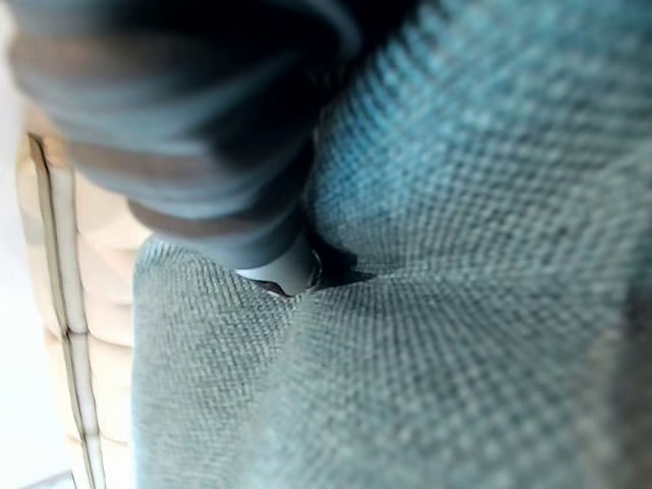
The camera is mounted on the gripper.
The spot at pixel column 95, row 321 is how far from the camera (centimetres)? Return JSON.
Answer:
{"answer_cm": 93.7}
The spot at pixel column 366, row 149 is how far from the camera (centimetres)? Return JSON.
Answer:
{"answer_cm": 7.2}
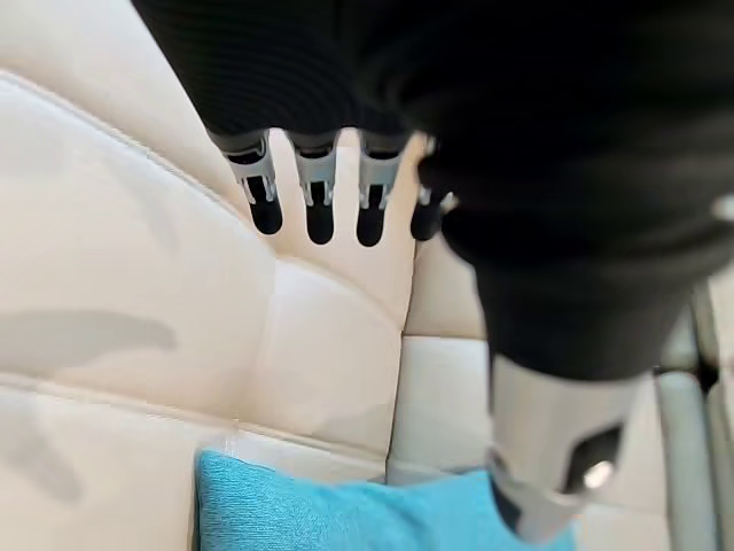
The spot at pixel column 610, row 532 is how far from the camera (centimetres)? Return JSON.
Answer:
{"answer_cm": 41.9}
The spot at pixel column 229, row 83 is how far from the camera (centimetres)? Return JSON.
Answer:
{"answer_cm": 8.0}
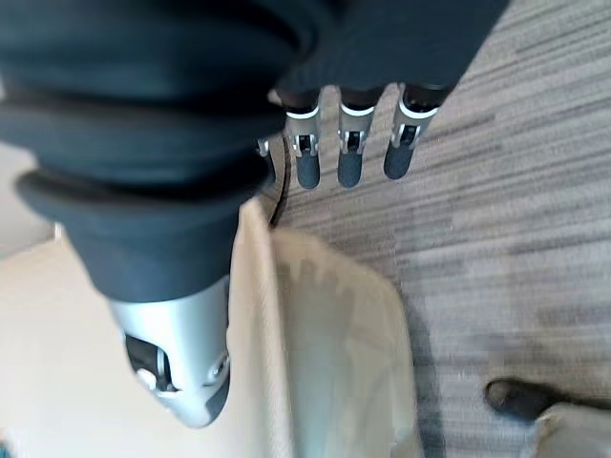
The spot at pixel column 513, row 101 is how far from the camera (centimetres)? Return JSON.
Answer:
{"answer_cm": 60.2}
The spot at pixel column 530, row 105 is how far from the camera (centimetres)? Return JSON.
Answer:
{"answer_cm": 58.6}
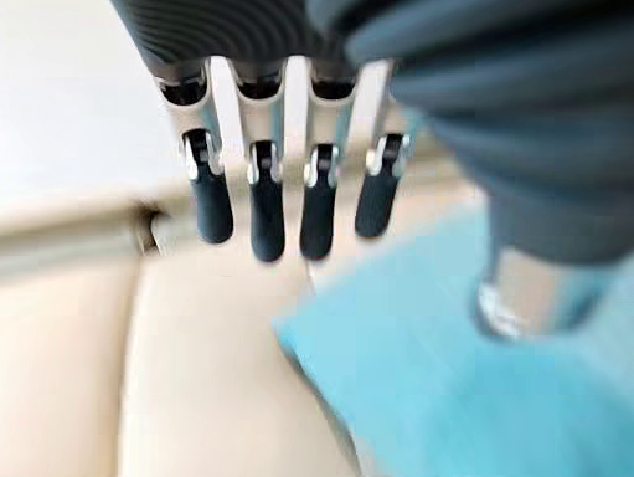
The spot at pixel column 217, row 195 is how far from the camera (centimetres)? Return JSON.
Answer:
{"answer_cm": 14.2}
The spot at pixel column 294, row 5 is how far from the camera (centimetres)? Return JSON.
Answer:
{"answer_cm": 8.0}
